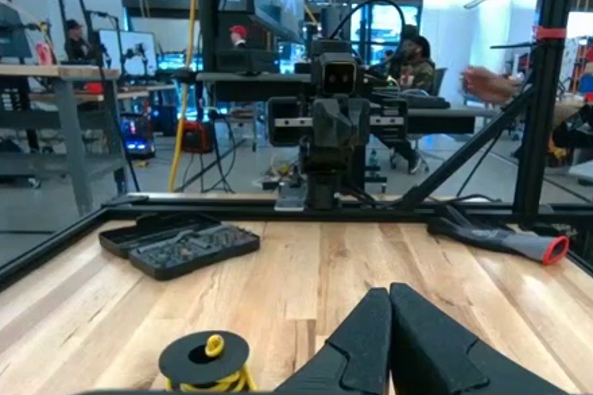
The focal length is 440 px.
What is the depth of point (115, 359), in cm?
38.8
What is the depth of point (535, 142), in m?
0.737
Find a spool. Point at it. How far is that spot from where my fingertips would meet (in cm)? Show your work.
Where the fingertips would meet: at (393, 305), depth ≈ 11.0 cm
Spool: at (204, 360), depth ≈ 33.5 cm
Forward = object depth - fingertip depth = 33.5 - 11.0 = 22.5 cm
Right of the fingertips ≈ -12.5 cm
Down from the fingertips ≈ 8.2 cm
Total distance = √(forward² + right² + down²) = √(22.5² + (-12.5)² + 8.2²) = 27.0 cm
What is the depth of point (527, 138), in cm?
74.5
